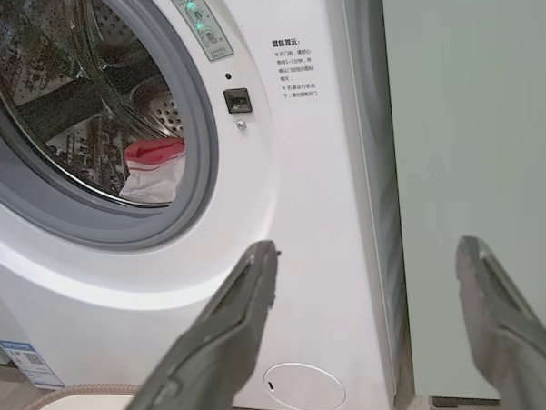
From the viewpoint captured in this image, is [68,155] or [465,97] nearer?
[465,97]

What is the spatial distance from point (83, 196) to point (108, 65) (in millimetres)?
284

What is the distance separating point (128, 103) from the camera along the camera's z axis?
83.0 cm

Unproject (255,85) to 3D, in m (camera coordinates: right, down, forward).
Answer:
(-0.015, -0.103, 0.389)

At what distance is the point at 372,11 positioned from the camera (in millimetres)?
322

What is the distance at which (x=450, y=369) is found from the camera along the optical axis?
1.666 feet

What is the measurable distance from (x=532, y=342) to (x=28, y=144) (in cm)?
66.2

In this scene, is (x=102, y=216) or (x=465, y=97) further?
(x=102, y=216)

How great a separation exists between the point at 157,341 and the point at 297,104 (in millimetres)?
407

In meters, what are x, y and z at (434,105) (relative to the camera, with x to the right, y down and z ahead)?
(0.129, -0.080, 0.338)

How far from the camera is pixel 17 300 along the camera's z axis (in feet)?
2.21

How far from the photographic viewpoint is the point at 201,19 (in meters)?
0.37

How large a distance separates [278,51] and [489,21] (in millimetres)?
161

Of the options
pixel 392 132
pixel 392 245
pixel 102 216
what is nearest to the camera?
pixel 392 132

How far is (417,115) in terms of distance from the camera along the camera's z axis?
34.7 centimetres

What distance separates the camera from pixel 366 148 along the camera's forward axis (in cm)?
38.5

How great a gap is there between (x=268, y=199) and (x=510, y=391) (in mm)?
380

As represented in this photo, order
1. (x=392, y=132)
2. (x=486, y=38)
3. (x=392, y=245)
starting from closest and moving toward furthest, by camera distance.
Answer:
1. (x=486, y=38)
2. (x=392, y=132)
3. (x=392, y=245)

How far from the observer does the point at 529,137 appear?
32.7 centimetres

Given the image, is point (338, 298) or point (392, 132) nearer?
point (392, 132)

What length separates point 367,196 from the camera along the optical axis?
1.345 feet

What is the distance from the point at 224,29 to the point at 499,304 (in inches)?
13.52

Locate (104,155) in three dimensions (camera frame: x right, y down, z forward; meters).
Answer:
(-0.244, -0.073, 0.706)
